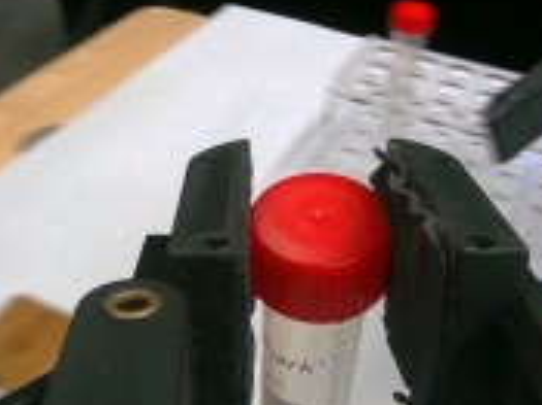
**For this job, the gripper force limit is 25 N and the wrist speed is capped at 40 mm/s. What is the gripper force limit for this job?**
The gripper force limit is 25 N.

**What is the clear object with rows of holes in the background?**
A tube rack

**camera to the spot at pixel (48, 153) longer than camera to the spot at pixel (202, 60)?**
no

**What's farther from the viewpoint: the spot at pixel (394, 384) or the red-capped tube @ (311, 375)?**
the spot at pixel (394, 384)

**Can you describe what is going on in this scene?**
A dark gripper has its two jaws on either side of a tube with a red cap. Behind it, another red-capped tube stands in a clear rack with many holes. A white sheet lies over a light wooden surface.

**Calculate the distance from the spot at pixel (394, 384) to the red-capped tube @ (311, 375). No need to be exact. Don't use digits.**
twenty-four centimetres

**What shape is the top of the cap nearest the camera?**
The top of the cap is round.

